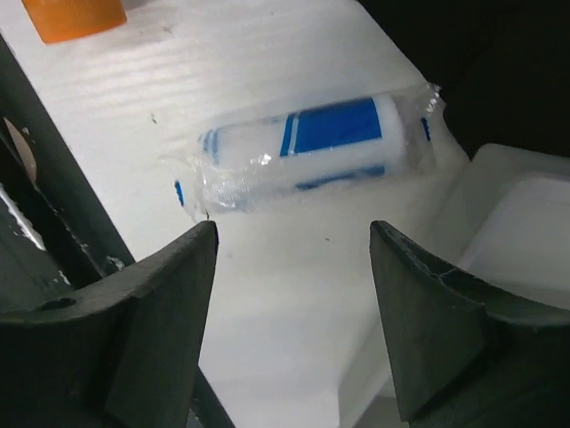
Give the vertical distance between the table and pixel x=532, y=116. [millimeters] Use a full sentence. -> Measured up from the table, pixel x=532, y=116 is at 30 mm.
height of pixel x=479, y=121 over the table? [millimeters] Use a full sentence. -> Relative to the table, the height of pixel x=479, y=121 is 23 mm.
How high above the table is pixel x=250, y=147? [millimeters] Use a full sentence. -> Pixel x=250, y=147 is 22 mm above the table.
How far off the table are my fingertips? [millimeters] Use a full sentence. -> The tool tip's height over the table is 48 mm.
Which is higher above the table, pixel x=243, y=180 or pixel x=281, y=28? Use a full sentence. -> The one that's higher is pixel x=243, y=180.
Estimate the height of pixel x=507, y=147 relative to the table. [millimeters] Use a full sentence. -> Measured up from the table, pixel x=507, y=147 is at 29 mm.
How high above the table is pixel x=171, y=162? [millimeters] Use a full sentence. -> Pixel x=171, y=162 is 0 mm above the table.
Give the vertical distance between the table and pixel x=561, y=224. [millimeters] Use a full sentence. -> Measured up from the table, pixel x=561, y=224 is at 26 mm.
